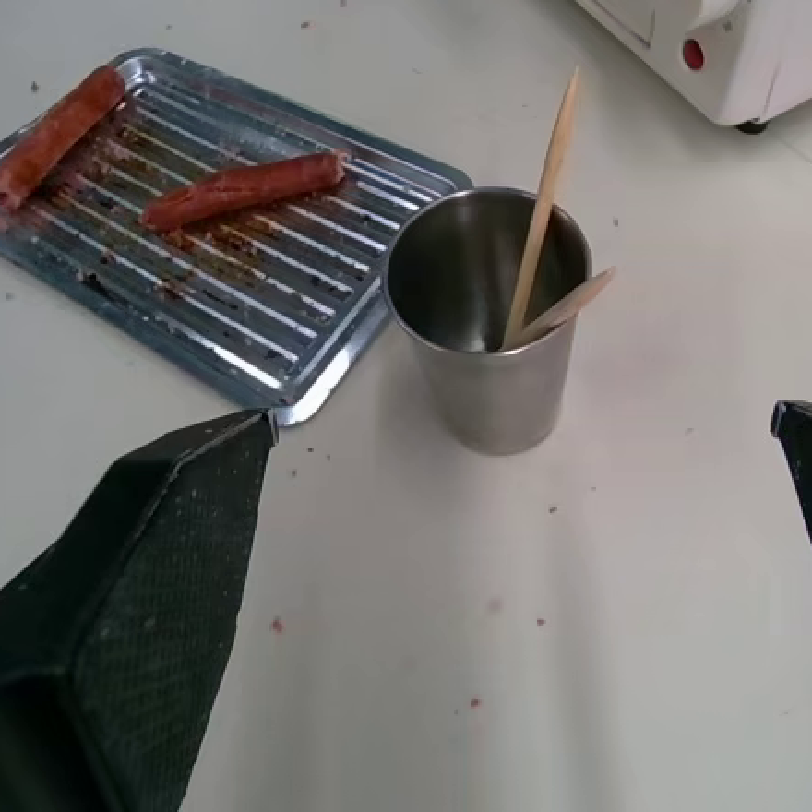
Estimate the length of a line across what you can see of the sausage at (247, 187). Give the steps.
Physical span: about 9.5 cm
Edge pixels: (143, 215), (341, 162)
Apparent span = sqrt((341 - 143)^2 + (215 - 162)^2) = 205 px
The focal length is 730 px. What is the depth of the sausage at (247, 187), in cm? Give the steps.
Depth = focal length * physical span / apparent span = 730 * 9.5 / 205 = 33.8 cm
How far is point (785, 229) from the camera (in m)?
0.33
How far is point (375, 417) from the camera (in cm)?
30.0
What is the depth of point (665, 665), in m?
0.24
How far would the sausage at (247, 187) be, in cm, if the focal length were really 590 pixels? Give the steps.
Depth = focal length * physical span / apparent span = 590 * 9.5 / 205 = 27.3 cm
